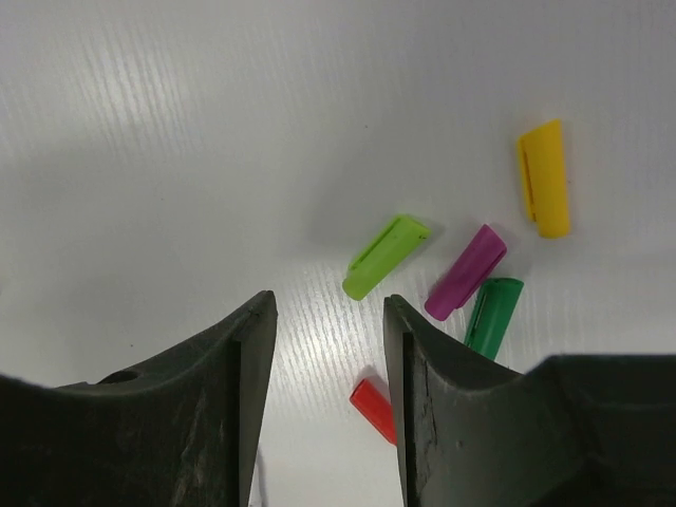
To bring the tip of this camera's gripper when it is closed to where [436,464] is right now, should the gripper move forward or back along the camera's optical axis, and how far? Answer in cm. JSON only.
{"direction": "back", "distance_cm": 8.0}

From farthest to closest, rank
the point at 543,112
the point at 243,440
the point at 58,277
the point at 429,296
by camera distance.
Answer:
the point at 58,277 > the point at 429,296 > the point at 543,112 > the point at 243,440

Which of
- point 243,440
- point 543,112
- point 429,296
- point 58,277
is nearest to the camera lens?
point 243,440

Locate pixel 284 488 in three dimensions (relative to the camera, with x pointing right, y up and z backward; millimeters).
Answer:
(-32, -124, -215)

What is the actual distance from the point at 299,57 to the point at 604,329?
0.526 feet

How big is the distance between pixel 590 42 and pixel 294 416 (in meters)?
0.196

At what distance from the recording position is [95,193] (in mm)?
184

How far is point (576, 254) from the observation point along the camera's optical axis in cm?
15.9

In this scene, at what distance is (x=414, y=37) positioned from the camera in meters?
0.147

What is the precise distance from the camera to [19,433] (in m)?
0.039

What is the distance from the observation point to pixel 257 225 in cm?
17.6

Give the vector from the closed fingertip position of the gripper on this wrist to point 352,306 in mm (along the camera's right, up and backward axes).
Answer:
(6, -8, -31)

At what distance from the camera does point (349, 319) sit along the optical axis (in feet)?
0.597

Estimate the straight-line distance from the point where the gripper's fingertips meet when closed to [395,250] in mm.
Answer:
31

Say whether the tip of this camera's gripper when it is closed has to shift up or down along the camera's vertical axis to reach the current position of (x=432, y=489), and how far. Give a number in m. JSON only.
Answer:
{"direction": "down", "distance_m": 0.028}

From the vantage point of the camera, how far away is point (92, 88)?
170 millimetres

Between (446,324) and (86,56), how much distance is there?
0.184 meters

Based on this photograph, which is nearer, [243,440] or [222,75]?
[243,440]

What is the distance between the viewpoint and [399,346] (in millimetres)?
101

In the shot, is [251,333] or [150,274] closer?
[251,333]

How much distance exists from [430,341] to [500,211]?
84 mm

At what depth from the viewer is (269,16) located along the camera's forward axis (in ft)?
0.498

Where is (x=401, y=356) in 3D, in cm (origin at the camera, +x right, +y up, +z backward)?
(1.3, -2.5, -10.0)

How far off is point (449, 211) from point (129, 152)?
0.136 meters

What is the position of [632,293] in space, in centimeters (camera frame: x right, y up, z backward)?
(11.2, -1.7, -16.0)

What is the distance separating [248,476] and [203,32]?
0.154m

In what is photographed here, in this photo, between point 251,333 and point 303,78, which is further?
point 303,78
